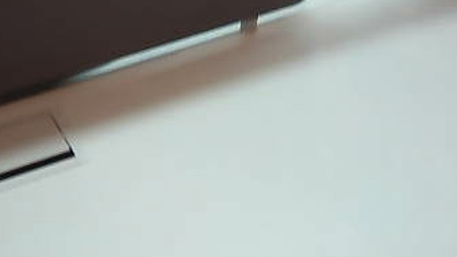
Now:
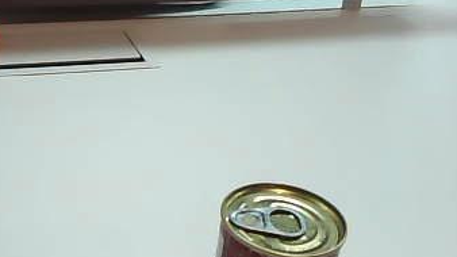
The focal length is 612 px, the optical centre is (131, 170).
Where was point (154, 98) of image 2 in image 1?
[91, 206]
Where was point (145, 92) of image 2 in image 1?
[81, 200]
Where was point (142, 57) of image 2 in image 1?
[71, 150]
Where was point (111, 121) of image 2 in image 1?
[59, 247]
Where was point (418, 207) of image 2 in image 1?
out of view
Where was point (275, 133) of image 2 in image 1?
[195, 232]
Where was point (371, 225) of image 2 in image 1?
out of view
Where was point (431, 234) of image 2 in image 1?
out of view
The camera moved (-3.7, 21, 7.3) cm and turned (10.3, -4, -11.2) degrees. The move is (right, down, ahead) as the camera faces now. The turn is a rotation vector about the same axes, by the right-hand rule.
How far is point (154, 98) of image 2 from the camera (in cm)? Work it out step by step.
Match in image 1: (91, 206)
Lens distortion: small
With the camera's turn undone = (91, 206) rotated by (-10.3, 4, 11.2) degrees = (116, 313)
Disparity in y = 313 − 98 = 215 px
Pixels from centre = 313 − 170 = 143 px
Depth = (focal length × move down − pixels from centre × move ahead) / disparity = (612 × 21 − 143 × 7.3) / 215 = (12852 − 1043.9) / 215 = 11808.1 / 215 = 54.9 cm
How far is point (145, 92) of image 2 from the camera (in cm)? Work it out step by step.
Match in image 1: (81, 200)
Lens distortion: small
With the camera's turn undone = (81, 200) rotated by (-10.3, 4, 11.2) degrees = (107, 305)
Disparity in y = 305 − 92 = 213 px
Pixels from centre = 305 − 170 = 135 px
Depth = (focal length × move down − pixels from centre × move ahead) / disparity = (612 × 21 − 135 × 7.3) / 213 = (12852 − 985.5) / 213 = 11866.5 / 213 = 55.7 cm
